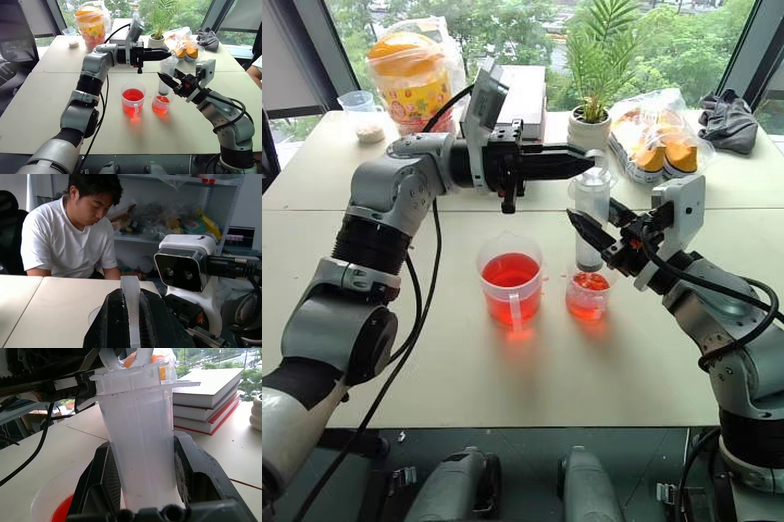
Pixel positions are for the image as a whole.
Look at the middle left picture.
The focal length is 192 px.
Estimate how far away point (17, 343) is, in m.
0.372
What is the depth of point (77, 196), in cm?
75.9
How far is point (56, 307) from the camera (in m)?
0.498
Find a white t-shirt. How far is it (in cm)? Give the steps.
Location: (70, 237)
Edge pixels: (22, 236), (113, 239)
Apparent size = √((113 - 22)² + (239 - 236)²) = 91 px
Real size ≈ 44.1 cm
Depth = focal length × real size / apparent size = 192 × 44.1 / 91 = 93.0 cm
